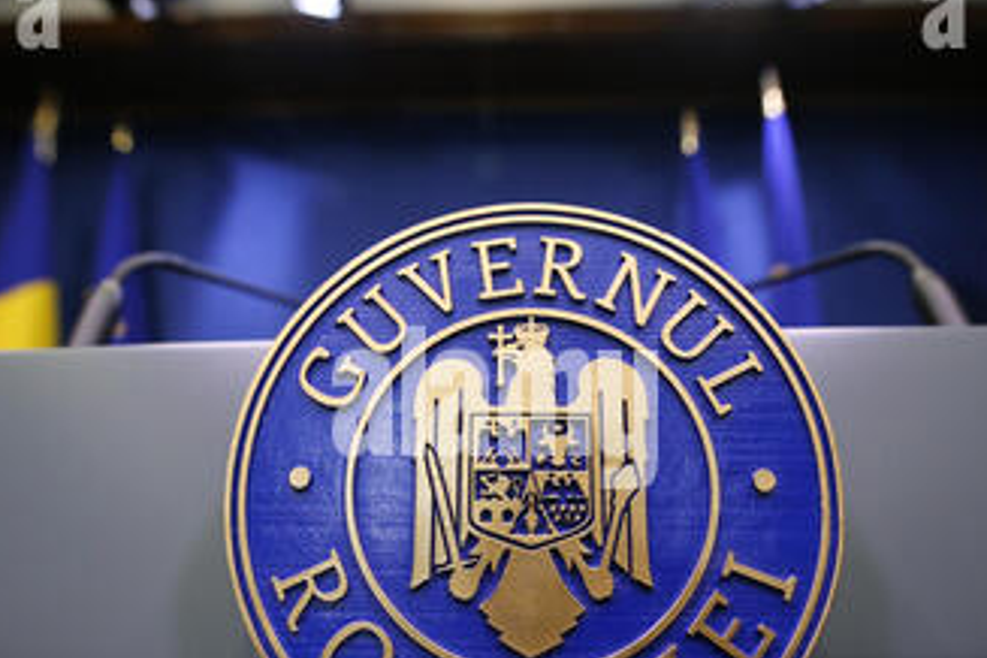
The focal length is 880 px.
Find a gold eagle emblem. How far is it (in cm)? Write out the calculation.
Pixel: (529, 484)
Edge pixels: (523, 324), (535, 656)
Apparent size = √((535 - 523)² + (656 - 324)²) = 332 px
True size ≈ 20.9 cm
Depth = focal length · true size / apparent size = 880 · 20.9 / 332 = 55.4 cm
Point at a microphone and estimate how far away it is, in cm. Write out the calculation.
Pixel: (113, 294)
Edge pixels: (83, 309), (300, 300)
Apparent size = √((300 - 83)² + (309 - 300)²) = 217 px
True size ≈ 17.7 cm
Depth = focal length · true size / apparent size = 880 · 17.7 / 217 = 71.8 cm
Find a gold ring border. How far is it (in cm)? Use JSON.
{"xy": [737, 306], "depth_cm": 57.5}
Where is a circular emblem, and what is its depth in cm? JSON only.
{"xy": [535, 514], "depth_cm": 55.1}
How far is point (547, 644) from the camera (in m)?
0.536
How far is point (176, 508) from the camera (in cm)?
58.6
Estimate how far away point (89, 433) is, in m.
0.599
